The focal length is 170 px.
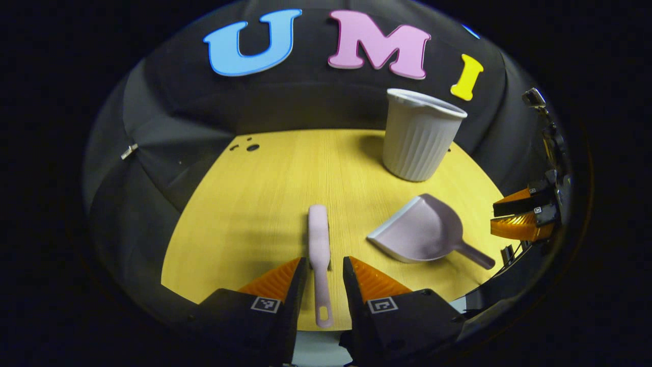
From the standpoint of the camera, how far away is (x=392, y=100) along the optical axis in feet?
0.914

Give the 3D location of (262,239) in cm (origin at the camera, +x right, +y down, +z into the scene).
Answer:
(-12.3, 11.8, 29.0)

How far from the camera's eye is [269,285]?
0.284 feet

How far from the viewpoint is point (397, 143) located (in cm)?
35.0

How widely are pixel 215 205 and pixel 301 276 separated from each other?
0.357 metres

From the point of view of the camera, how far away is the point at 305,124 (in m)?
0.561

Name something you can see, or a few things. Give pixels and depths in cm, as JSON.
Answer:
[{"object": "small pale lilac broom", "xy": [319, 244], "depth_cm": 20.6}, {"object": "bin", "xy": [420, 135], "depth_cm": 29.0}, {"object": "round yellow table", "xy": [265, 204], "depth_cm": 35.3}, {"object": "dustpan", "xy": [420, 237], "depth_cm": 26.6}]

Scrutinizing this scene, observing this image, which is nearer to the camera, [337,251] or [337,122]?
[337,251]

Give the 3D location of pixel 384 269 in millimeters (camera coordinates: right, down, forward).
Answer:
(104, 165, 240)

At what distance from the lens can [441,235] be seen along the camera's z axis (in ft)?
0.837

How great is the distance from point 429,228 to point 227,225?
43.2 cm

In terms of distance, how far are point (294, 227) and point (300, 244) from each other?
4.4cm

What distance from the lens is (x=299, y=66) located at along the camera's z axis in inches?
13.31

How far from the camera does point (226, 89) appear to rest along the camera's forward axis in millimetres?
361

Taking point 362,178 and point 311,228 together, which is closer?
point 311,228

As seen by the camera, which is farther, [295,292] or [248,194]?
[248,194]

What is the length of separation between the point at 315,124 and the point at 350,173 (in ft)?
0.942

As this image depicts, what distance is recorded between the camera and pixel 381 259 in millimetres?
255
